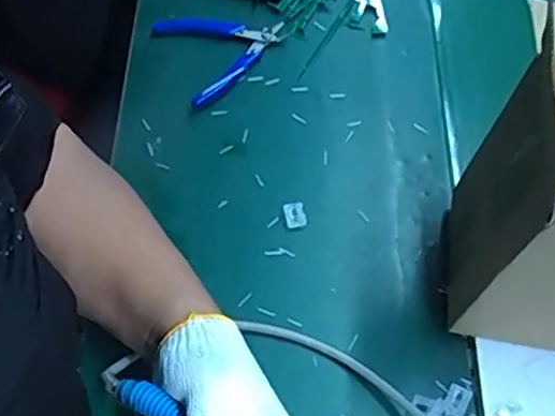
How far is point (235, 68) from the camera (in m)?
0.628
